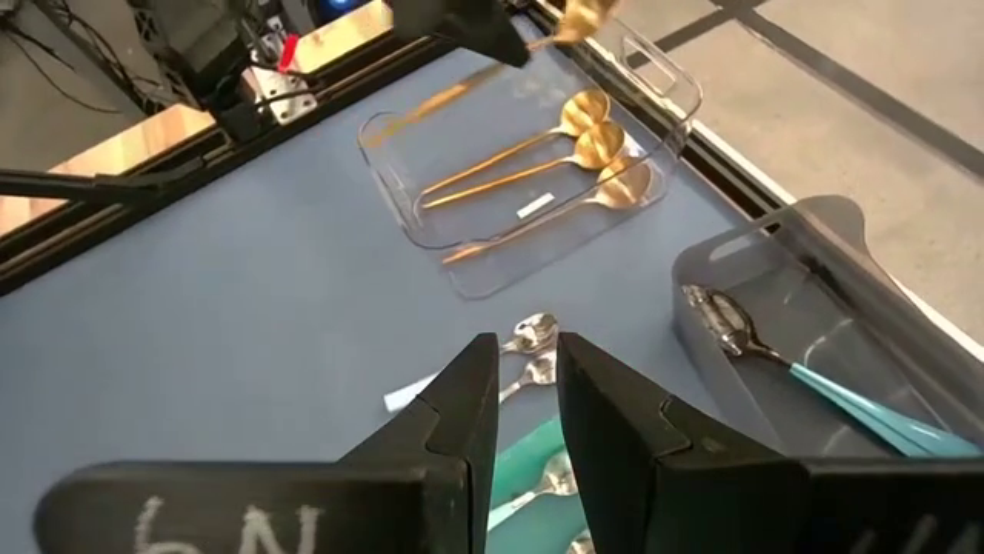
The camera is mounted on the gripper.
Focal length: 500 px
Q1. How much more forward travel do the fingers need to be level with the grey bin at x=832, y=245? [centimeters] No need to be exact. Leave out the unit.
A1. 25

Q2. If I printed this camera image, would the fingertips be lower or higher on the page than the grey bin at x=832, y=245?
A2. lower

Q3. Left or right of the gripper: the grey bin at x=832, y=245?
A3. right

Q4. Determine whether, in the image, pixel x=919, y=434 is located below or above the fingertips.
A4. below

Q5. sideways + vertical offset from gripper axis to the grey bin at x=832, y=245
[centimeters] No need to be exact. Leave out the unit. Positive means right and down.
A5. [24, 5]

